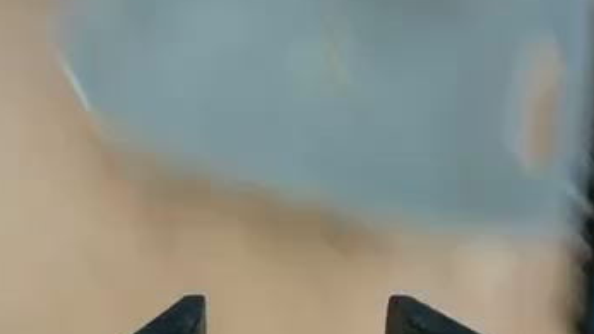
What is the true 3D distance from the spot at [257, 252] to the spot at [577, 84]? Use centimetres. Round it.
They're about 23 centimetres apart.
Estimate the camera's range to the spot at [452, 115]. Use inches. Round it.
Its depth is about 13 inches.
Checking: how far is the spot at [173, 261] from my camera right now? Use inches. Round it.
Maybe 10 inches.
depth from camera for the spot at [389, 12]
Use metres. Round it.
It's 0.32 metres away.
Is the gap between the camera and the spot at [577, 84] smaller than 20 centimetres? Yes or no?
No
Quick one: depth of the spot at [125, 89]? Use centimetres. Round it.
Looks like 25 centimetres.
